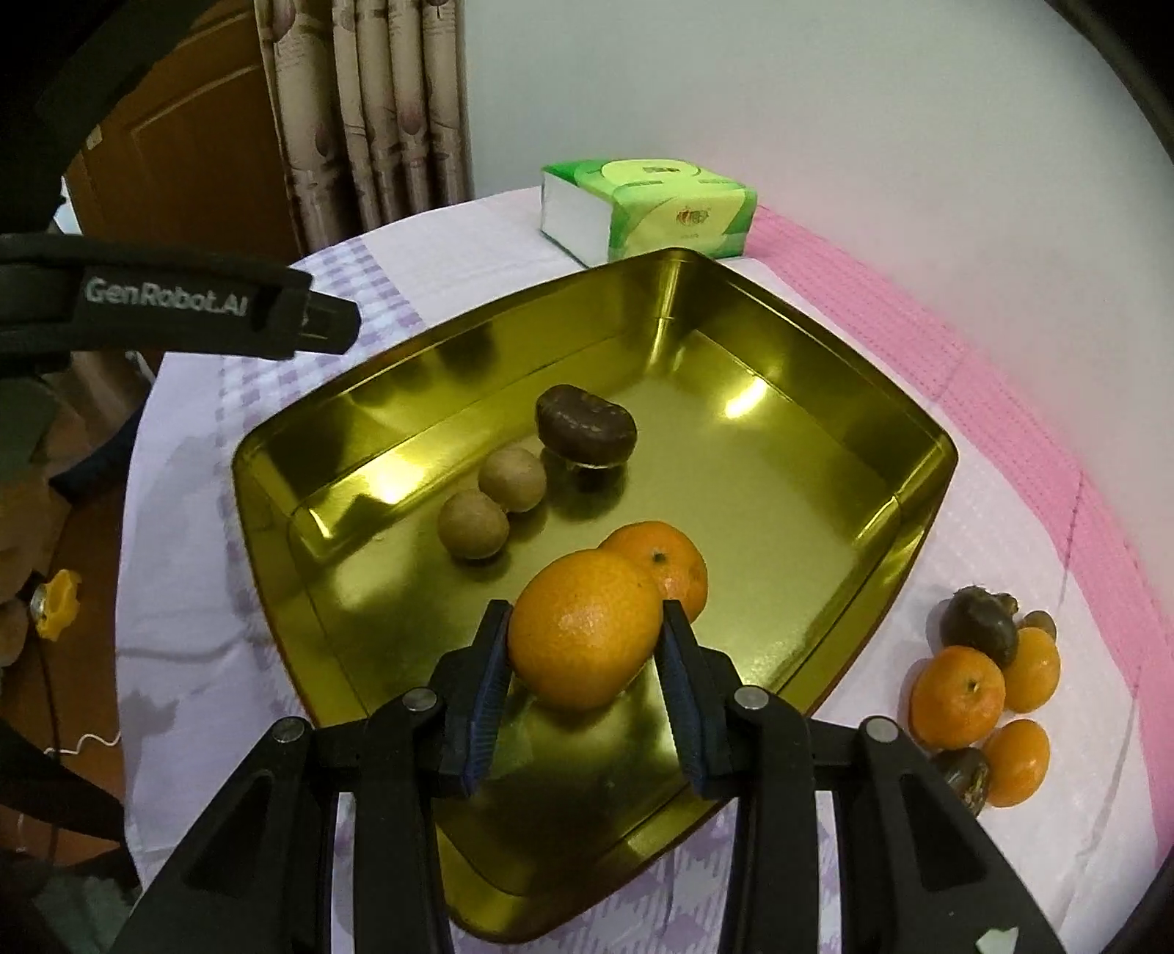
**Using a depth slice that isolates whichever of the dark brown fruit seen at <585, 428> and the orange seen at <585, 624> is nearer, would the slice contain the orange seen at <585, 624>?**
Yes.

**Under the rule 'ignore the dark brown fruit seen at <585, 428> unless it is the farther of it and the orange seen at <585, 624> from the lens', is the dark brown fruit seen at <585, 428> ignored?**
No.

